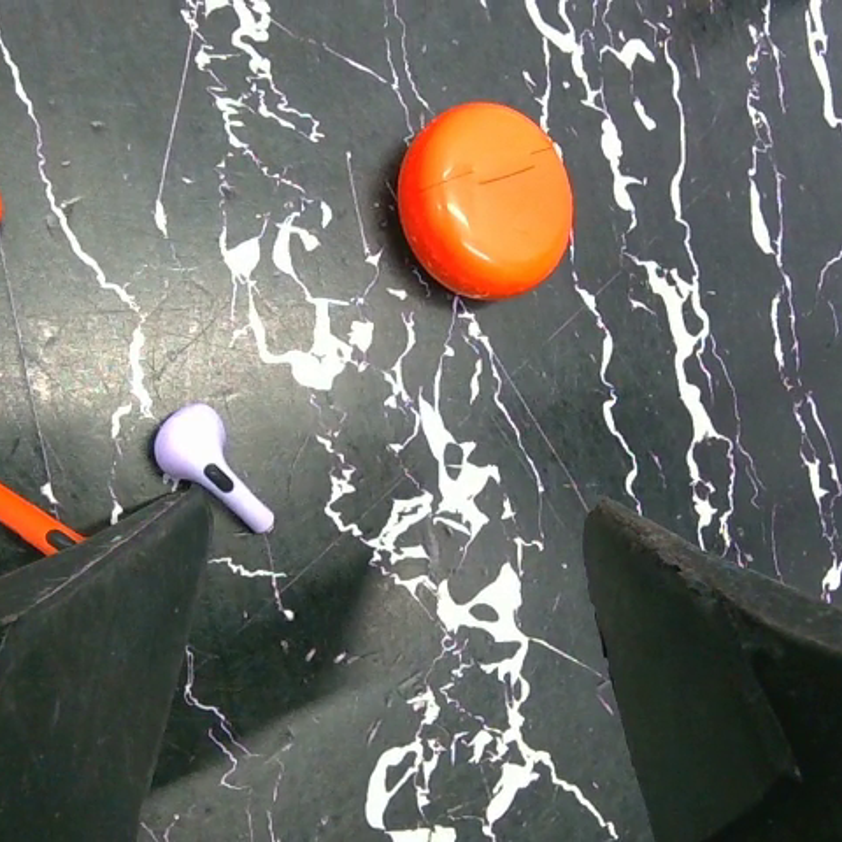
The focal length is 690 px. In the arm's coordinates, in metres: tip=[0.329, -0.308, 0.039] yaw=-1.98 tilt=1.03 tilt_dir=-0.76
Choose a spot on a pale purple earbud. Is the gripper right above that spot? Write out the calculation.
Pale purple earbud: at (192, 437)
Spot straight below the gripper: (346, 508)
Error right in the picture ≈ -0.039 m
Error up in the picture ≈ 0.017 m
Picture right, in the arm's axes = (cos(yaw), sin(yaw)) = (cos(-1.98), sin(-1.98)) = (-0.398, -0.917)
Picture up, in the arm's axes = (-sin(yaw), cos(yaw)) = (0.917, -0.398)
Move = error right * picture right + error up * picture up = -0.039 * (-0.398, -0.917) + 0.017 * (0.917, -0.398) = (0.031, 0.029) m
New position = tip + move = (0.329, -0.308) + (0.031, 0.029) = (0.360, -0.279) m
Length of the move = sqrt(0.031^2 + 0.029^2) = 0.042 m
Lined up (within 0.02 m)? 0.042 >= 0.02, so no
